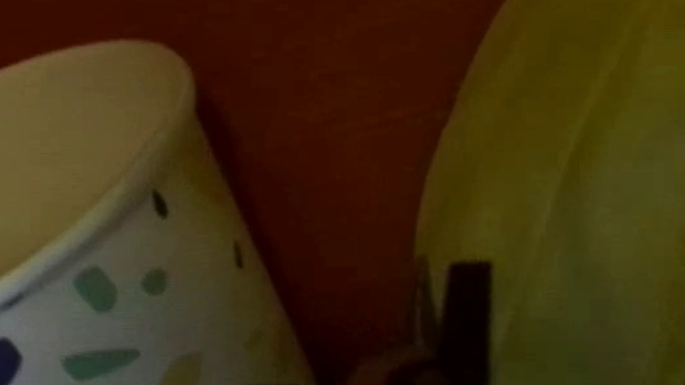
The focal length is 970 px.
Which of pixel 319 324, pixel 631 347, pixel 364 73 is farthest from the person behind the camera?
pixel 319 324

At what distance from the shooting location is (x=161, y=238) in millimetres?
169

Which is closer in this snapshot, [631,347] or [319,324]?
[631,347]

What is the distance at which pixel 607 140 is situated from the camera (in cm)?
15.7

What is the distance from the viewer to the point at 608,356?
167 millimetres

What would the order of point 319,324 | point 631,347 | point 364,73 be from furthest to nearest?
point 319,324, point 364,73, point 631,347

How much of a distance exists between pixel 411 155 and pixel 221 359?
2.62 inches

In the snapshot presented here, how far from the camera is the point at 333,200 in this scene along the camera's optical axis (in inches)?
9.07

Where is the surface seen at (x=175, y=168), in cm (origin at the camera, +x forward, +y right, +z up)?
(17.3, -2.8, 0.4)

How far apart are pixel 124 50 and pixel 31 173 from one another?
0.03 m

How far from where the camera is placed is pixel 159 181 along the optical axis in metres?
0.17

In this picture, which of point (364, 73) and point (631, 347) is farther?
point (364, 73)

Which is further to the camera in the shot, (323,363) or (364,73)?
(323,363)

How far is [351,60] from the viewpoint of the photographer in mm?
215

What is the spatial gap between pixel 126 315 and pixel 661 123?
9.3cm

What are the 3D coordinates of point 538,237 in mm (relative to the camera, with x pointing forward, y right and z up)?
(165, 34, -8)

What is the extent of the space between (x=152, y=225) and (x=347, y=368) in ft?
0.32

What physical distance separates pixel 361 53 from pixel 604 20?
67mm

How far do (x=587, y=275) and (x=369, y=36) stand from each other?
78 mm

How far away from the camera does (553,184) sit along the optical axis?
16.2 centimetres

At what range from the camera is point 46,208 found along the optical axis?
0.19m

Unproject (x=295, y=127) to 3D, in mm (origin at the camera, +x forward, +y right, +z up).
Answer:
(223, -10, 15)

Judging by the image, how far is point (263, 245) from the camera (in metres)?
0.24
